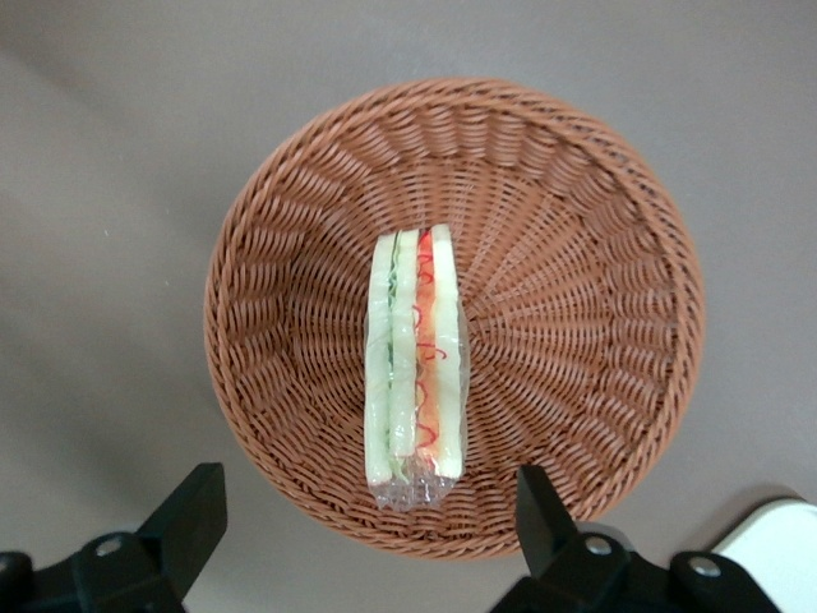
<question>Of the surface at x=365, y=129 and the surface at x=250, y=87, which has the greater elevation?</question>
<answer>The surface at x=365, y=129.</answer>
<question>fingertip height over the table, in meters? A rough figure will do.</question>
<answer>0.19m.</answer>
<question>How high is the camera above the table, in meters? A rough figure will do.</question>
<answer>0.34m.</answer>
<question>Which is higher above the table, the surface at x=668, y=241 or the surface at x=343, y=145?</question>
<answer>The surface at x=668, y=241.</answer>
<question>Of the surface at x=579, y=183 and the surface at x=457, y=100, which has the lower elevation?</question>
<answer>The surface at x=579, y=183.</answer>
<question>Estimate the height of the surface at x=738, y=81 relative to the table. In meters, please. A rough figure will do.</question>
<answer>0.00m.</answer>
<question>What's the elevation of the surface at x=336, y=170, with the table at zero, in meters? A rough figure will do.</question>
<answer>0.03m.</answer>
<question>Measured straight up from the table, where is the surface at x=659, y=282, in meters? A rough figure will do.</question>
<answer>0.05m.</answer>
